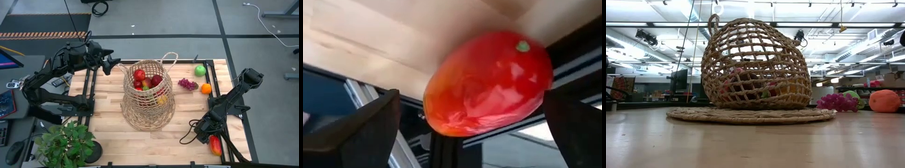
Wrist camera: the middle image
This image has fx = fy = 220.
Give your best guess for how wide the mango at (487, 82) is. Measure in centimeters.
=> 5.6 cm.
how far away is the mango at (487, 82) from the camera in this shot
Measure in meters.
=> 0.124 m.
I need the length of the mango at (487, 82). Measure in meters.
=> 0.086 m.
